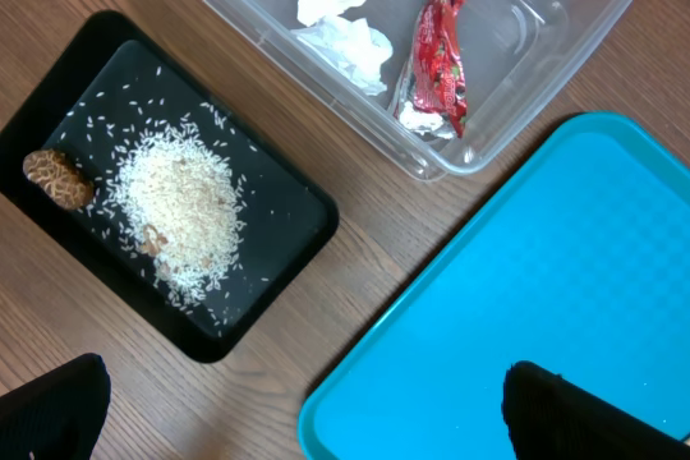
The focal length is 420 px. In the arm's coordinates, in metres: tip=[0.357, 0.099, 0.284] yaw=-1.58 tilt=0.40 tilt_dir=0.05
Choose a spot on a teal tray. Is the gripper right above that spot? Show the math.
Teal tray: at (566, 285)
Going straight down, the gripper lands at: (315, 249)
Gap right in the picture: about 0.230 m
Gap up in the picture: about -0.030 m
Picture right, in the arm's axes = (cos(yaw), sin(yaw)) = (cos(-1.58), sin(-1.58)) = (-0.009, -1.000)
Picture up, in the arm's axes = (-sin(yaw), cos(yaw)) = (1.000, -0.009)
Move = gap right * picture right + gap up * picture up = 0.230 * (-0.009, -1.000) + (-0.030) * (1.000, -0.009) = (-0.032, -0.230) m
Target = tip + move = (0.357, 0.099) + (-0.032, -0.230) = (0.325, -0.131) m
Length of the move = sqrt((-0.032)^2 + (-0.230)^2) = 0.232 m
Lined up (within 0.02 m)? 0.232 >= 0.02, so no
